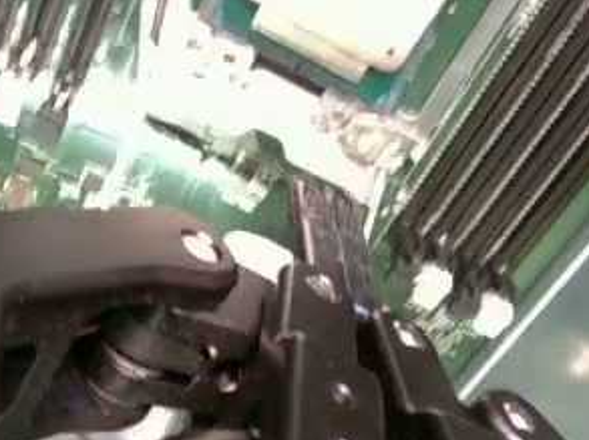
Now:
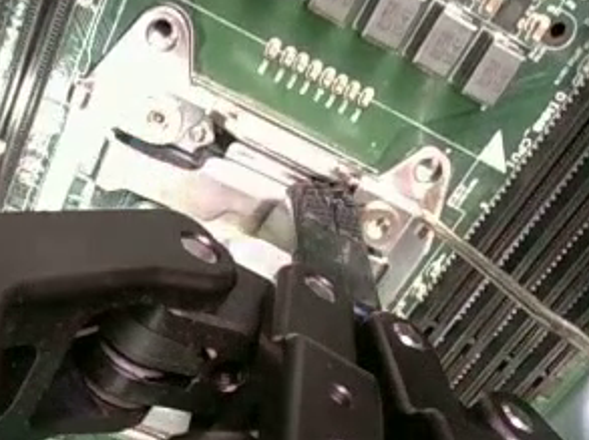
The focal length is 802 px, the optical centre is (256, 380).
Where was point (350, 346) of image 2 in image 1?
on the gripper
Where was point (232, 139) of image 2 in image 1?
out of view
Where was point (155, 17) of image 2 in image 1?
out of view
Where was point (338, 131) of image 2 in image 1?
out of view
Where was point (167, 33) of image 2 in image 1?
out of view
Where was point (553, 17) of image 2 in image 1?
out of view
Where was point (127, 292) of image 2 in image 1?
on the gripper
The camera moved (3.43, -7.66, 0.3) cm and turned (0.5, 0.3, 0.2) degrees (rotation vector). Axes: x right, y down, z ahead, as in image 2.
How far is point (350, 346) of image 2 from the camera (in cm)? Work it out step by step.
Same point in image 1: it moves with the camera, so can't triangulate
Depth by eye ~ 12.2 cm
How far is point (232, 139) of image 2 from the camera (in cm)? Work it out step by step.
Same point in image 1: out of view, so can't triangulate
Depth by eye ~ 14.8 cm
